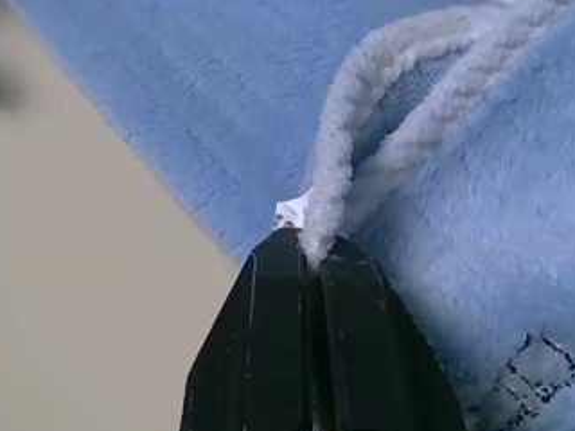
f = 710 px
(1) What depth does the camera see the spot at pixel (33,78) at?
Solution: The camera is 268 mm from the spot at pixel (33,78).
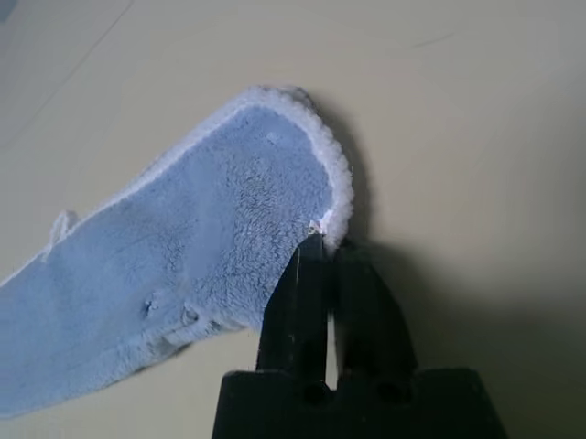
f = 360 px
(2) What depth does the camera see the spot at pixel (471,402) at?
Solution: The camera is 58 mm from the spot at pixel (471,402).
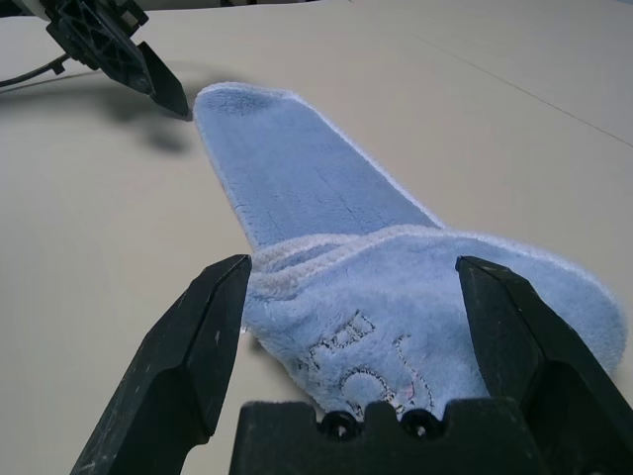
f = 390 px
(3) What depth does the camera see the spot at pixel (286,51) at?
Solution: The camera is 500 mm from the spot at pixel (286,51).
